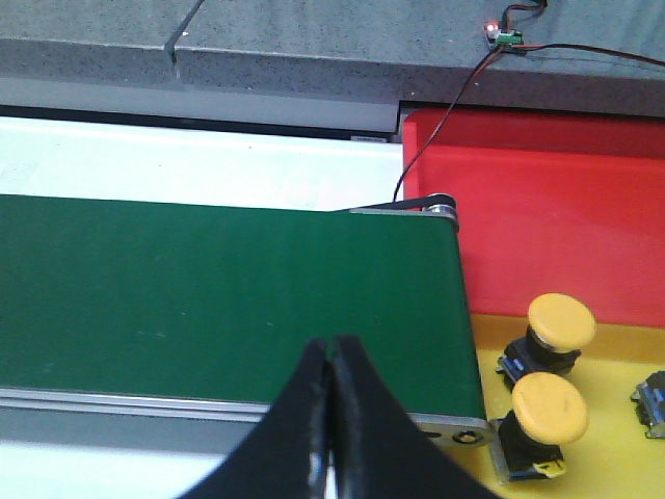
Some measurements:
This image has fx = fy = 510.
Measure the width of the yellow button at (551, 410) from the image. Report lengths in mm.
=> About 36 millimeters
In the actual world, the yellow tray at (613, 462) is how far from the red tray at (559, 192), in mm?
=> About 253 millimeters
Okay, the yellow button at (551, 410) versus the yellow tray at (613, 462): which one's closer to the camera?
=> The yellow button
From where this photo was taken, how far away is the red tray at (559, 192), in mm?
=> About 489 millimeters
